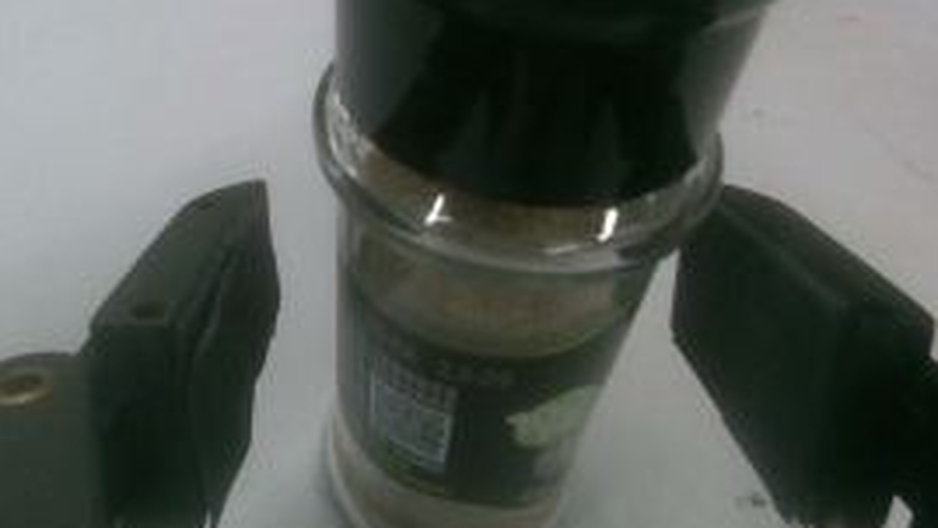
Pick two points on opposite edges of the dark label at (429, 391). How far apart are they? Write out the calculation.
Actual span ≈ 3.1 cm
Endpoints: (342, 378), (587, 417)
Apparent span = sqrt((587 - 342)^2 + (417 - 378)^2) = 248 px
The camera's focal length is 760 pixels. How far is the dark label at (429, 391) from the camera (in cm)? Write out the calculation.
Distance = focal length * actual span / apparent span = 760 * 3.1 / 248 = 9.5 cm
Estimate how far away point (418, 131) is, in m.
0.053
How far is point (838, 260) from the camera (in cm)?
7.5
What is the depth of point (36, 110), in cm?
19.8
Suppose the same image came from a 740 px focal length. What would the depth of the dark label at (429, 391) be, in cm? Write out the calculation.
Distance = focal length * actual span / apparent span = 740 * 3.1 / 248 = 9.2 cm
